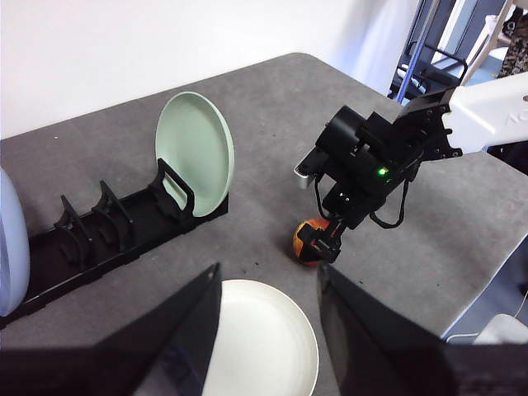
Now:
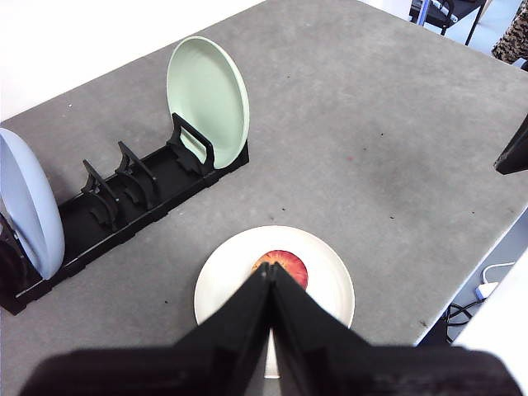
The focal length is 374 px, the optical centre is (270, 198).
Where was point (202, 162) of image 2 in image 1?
[181, 208]
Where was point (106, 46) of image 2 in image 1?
[101, 86]
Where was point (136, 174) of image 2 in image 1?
[113, 214]
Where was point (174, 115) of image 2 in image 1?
[160, 160]
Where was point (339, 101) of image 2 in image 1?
hidden
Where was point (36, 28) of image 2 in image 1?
[35, 61]
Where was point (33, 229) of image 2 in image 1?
[0, 262]
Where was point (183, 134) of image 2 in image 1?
[166, 180]
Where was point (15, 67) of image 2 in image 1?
[7, 95]
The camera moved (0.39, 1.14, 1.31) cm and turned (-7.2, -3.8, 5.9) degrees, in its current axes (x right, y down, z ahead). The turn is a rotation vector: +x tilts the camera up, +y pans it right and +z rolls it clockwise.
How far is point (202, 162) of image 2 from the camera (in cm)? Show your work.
Match in image 1: (181, 208)
Lens distortion: small
Corrected for the turn = (181, 208) rotated by (7.2, 3.8, -5.9) degrees = (206, 169)
Parallax in y = 169 − 162 = 7 px, too small to triangulate
Depth ≈ 62.6 cm
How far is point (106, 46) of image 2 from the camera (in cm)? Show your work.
Match in image 1: (101, 86)
Lens distortion: small
Corrected for the turn = (101, 86) rotated by (7.2, 3.8, -5.9) degrees = (110, 54)
Parallax in y = 54 − 46 = 8 px, too small to triangulate
Depth ≈ 80.1 cm
